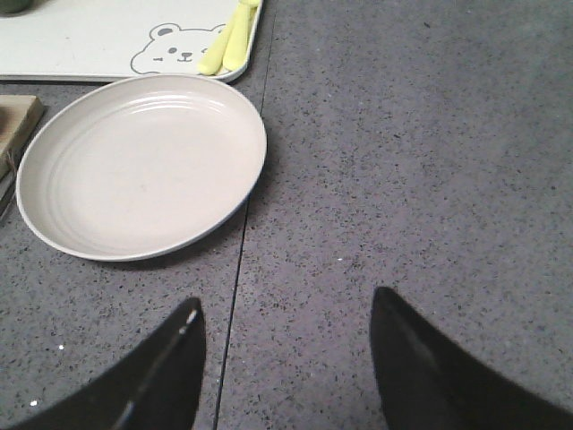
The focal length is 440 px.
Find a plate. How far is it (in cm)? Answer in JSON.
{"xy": [152, 159], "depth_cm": 38.1}
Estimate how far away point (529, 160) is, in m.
0.34
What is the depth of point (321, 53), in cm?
45.5
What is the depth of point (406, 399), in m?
0.09
